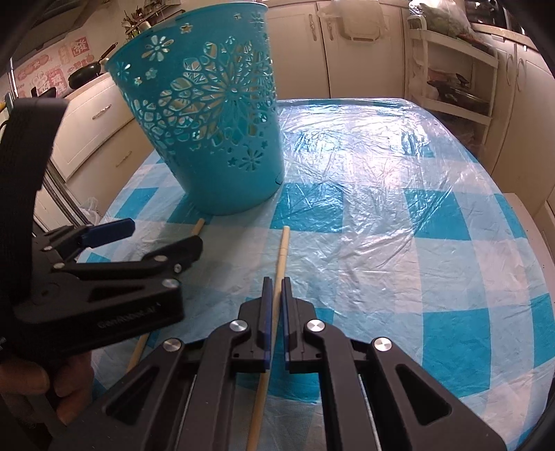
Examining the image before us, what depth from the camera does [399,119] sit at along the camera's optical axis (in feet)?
0.795

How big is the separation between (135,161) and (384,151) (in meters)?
1.352

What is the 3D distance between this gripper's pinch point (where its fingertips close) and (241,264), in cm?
3.6

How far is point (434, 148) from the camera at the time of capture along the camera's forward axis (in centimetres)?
19.1

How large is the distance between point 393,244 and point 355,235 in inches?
1.13

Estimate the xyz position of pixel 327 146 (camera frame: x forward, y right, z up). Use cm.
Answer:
(22.5, 5.7, 9.8)

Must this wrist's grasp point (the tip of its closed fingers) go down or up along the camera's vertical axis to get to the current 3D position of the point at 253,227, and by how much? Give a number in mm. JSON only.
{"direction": "up", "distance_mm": 40}

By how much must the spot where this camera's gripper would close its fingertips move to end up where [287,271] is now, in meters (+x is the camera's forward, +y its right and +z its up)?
(0.010, 0.005, 0.011)

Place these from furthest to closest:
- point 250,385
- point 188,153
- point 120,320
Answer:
point 188,153, point 250,385, point 120,320

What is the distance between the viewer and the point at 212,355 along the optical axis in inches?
2.42

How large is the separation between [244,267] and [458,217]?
0.587 feet

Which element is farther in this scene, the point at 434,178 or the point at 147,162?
the point at 147,162

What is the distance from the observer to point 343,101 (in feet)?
0.983

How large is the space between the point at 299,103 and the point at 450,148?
25.2 centimetres

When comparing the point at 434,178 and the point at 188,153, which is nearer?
the point at 188,153

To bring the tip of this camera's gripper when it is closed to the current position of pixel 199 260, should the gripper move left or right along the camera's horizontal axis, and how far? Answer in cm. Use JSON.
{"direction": "left", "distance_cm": 6.1}

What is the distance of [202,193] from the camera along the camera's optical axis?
16.4cm

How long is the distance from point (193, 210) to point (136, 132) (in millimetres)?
1260

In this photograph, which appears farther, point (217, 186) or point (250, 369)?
point (217, 186)

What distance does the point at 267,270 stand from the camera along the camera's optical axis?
0.142 m

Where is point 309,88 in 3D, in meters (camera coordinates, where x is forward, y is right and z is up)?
(0.847, 0.150, 0.691)

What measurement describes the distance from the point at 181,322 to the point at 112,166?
4.004 ft

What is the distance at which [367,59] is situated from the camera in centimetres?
63.9

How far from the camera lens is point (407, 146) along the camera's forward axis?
0.202 metres

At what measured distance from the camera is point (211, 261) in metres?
0.155

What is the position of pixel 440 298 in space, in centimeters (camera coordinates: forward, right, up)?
(10.1, 10.2, -4.1)

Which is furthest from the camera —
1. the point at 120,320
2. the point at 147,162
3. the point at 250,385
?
the point at 147,162
